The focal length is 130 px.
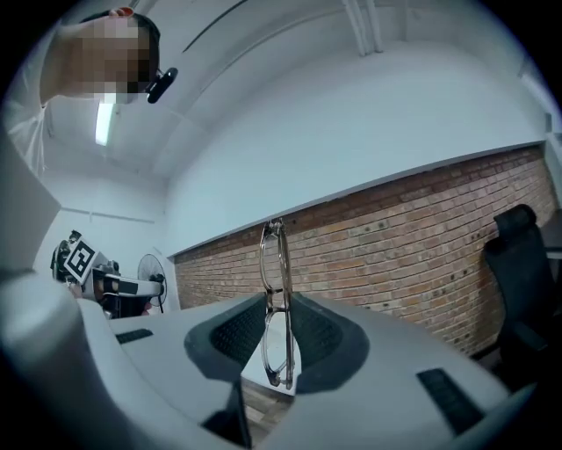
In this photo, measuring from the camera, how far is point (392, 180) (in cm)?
63.8

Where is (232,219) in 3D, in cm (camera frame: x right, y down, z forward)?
(-41.4, -5.4, 107.2)

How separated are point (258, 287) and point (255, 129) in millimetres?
1420

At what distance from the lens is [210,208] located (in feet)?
4.17

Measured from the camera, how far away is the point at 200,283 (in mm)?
1503

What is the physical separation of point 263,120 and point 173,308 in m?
3.15

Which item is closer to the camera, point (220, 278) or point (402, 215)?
point (402, 215)

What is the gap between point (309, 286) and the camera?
828mm

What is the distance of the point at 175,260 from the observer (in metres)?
2.06

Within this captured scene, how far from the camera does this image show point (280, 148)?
908 millimetres

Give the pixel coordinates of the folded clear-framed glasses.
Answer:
(274, 263)

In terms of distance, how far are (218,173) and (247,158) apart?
0.42m

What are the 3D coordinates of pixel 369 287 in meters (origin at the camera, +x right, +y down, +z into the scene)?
(0.507, 0.359, 0.644)

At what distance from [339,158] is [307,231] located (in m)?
0.50

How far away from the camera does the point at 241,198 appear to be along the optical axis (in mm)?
1042

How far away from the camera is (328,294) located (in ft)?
2.48

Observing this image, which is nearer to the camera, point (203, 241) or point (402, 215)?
point (402, 215)

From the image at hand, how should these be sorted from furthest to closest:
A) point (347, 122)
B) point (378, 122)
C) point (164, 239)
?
point (164, 239), point (347, 122), point (378, 122)
